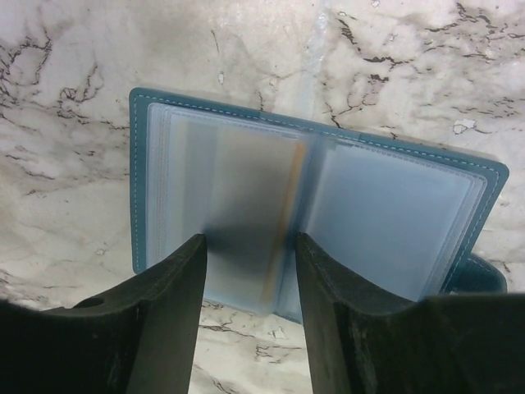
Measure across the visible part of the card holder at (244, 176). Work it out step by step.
Real span ≈ 16.0 cm
Opposite edges: (131, 185), (468, 255)
Span in the image = sqrt((468 - 131)^2 + (255 - 185)^2) = 344 px
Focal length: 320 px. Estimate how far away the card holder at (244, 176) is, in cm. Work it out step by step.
Depth = focal length * real span / span in the image = 320 * 16.0 / 344 = 14.9 cm
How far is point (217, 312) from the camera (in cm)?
18.7
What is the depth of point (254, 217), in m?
0.152
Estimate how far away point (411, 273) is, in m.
0.144
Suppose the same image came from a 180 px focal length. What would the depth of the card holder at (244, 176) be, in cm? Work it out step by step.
Depth = focal length * real span / span in the image = 180 * 16.0 / 344 = 8.4 cm
